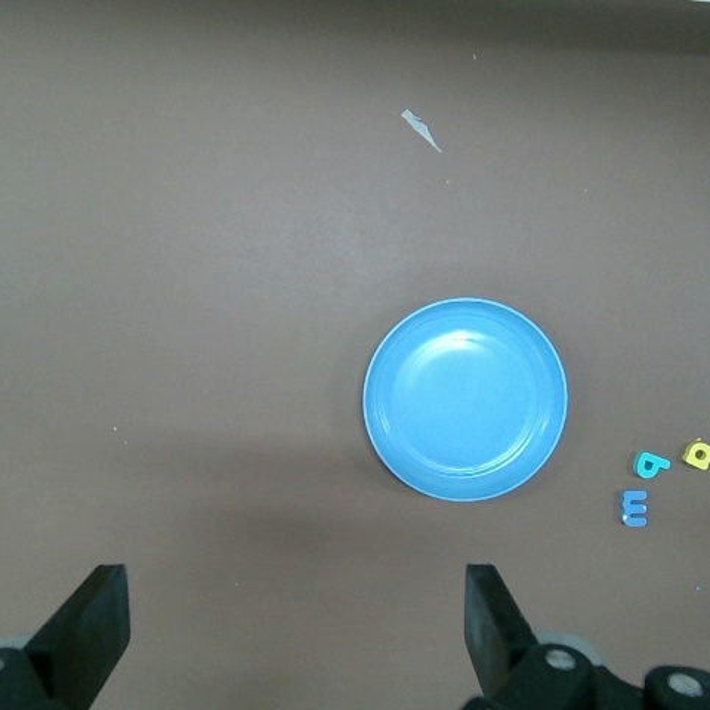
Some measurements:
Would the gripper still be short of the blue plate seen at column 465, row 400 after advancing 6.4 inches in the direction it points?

Yes.

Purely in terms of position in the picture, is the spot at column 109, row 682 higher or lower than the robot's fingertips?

Lower.

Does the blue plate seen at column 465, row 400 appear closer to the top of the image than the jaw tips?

Yes.

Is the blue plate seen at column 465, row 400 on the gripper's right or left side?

right

